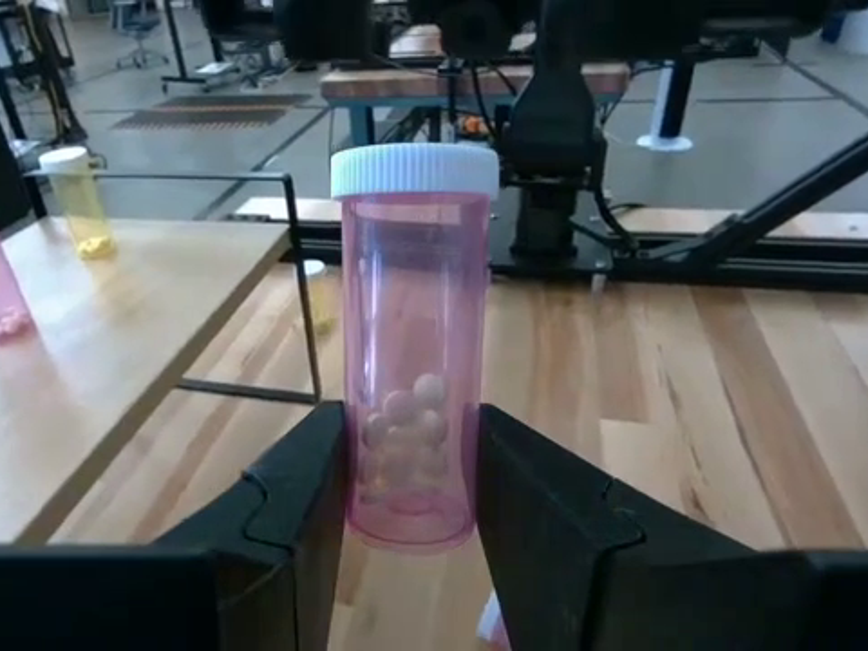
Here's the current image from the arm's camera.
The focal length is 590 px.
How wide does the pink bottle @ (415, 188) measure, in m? Somewhere near 0.022m.
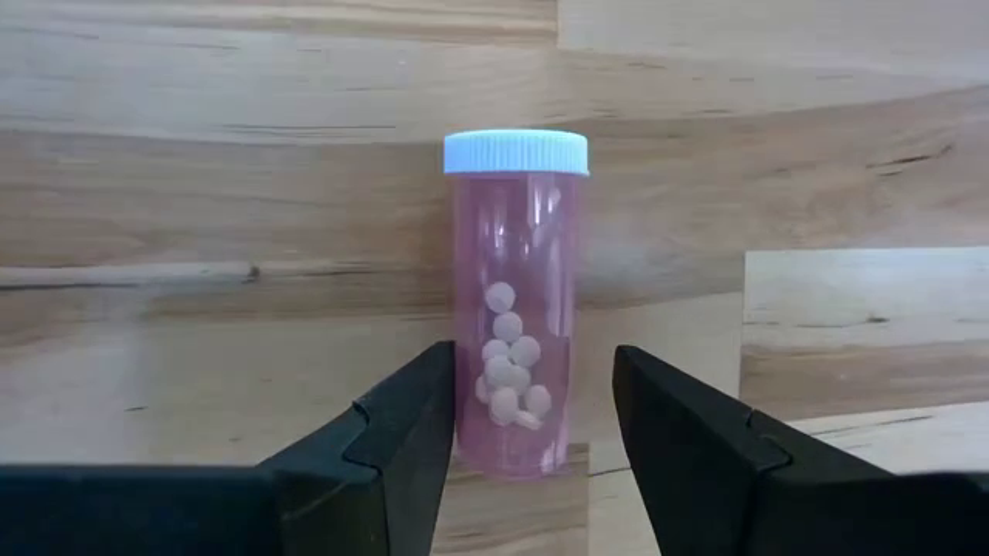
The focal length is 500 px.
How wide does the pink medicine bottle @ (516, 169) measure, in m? Somewhere near 0.024m.
